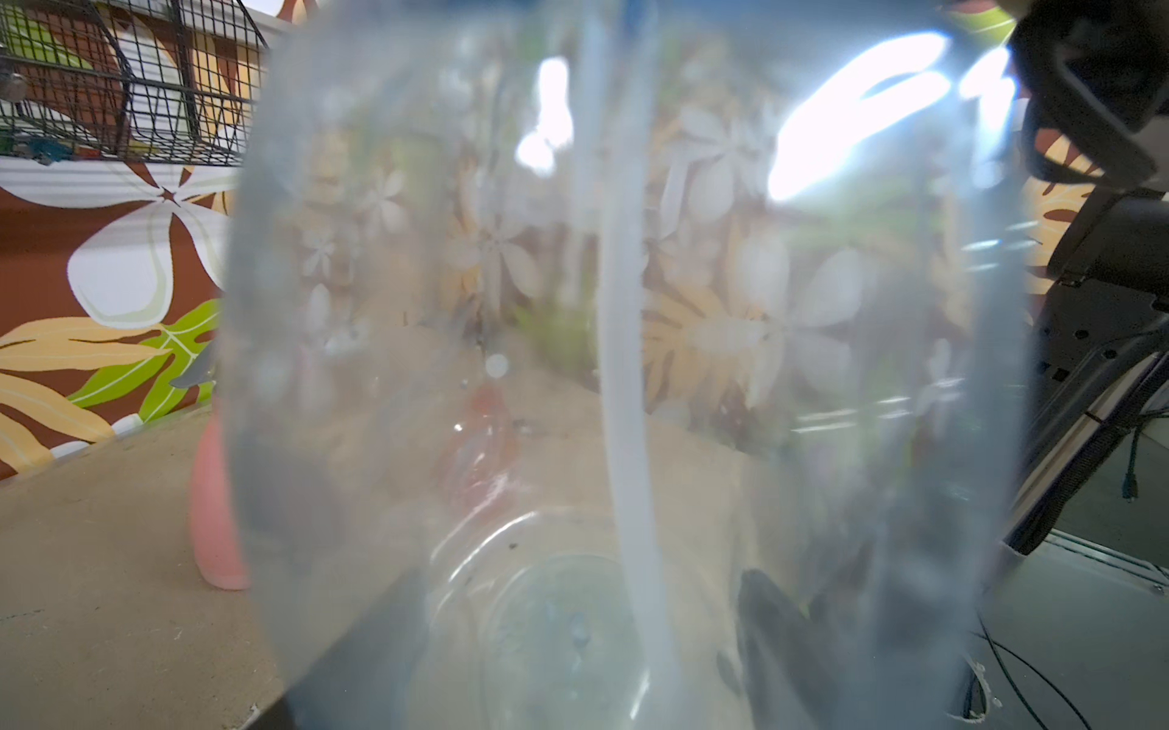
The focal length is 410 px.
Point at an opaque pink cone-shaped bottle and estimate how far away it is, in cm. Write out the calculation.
Pixel: (211, 506)
Opposite edges: (199, 443), (225, 590)
Apparent span = √((225 − 199)² + (590 − 443)²) = 149 px
Real span ≈ 11.5 cm
Depth = focal length × real span ÷ apparent span = 410 × 11.5 ÷ 149 = 31.6 cm
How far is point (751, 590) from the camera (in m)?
0.076
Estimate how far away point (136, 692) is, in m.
0.262
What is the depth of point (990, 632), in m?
0.431
